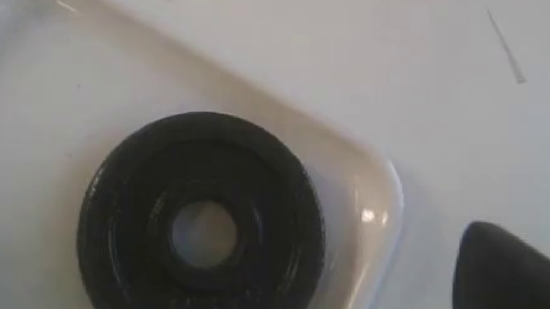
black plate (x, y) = (200, 237)
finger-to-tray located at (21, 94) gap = 16.0 cm
